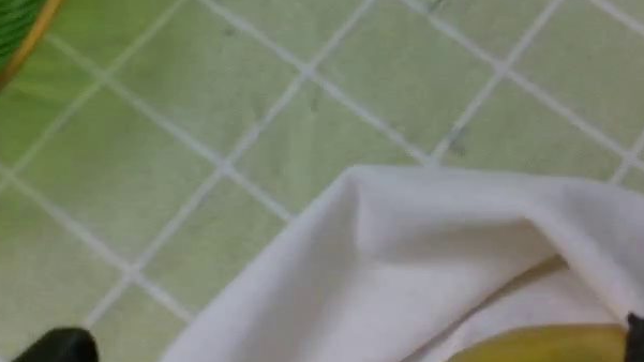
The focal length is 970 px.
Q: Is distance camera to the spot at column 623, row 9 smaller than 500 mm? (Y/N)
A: Y
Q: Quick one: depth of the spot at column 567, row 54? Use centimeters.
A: Roughly 30.2 cm from the viewpoint.
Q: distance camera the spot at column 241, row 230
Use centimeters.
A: About 27.0 cm from the camera.
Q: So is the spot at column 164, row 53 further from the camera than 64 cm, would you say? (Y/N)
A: N
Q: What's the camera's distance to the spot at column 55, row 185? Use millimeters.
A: The depth is 266 mm.
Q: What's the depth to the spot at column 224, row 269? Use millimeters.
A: 266 mm.
